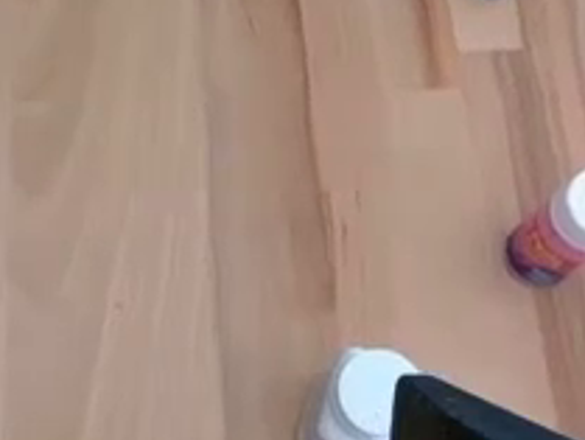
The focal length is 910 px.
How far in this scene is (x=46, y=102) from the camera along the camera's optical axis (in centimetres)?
36.3

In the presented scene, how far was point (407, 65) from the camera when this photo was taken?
0.58 meters

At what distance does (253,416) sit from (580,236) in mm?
184

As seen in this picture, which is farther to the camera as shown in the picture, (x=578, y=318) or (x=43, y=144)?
(x=578, y=318)

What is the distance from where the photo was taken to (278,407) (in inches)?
19.09

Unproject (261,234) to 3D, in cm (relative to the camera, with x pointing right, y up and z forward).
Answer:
(-1.9, -0.8, 52.0)

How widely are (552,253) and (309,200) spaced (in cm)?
12.9

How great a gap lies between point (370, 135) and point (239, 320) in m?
0.14

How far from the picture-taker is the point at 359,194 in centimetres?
54.1

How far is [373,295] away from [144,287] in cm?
20.5

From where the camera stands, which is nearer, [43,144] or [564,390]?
[43,144]

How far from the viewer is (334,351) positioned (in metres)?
0.50

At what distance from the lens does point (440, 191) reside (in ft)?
1.81

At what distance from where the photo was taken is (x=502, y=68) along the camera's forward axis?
591mm

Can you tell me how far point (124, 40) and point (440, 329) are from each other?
24.5 centimetres

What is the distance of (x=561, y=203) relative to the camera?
48.1cm

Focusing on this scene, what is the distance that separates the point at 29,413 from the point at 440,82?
0.35 metres

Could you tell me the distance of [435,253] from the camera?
0.54 meters

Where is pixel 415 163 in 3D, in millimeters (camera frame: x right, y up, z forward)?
(68, 32, 556)

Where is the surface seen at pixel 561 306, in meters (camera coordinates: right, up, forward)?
(0.143, -0.049, 0.539)
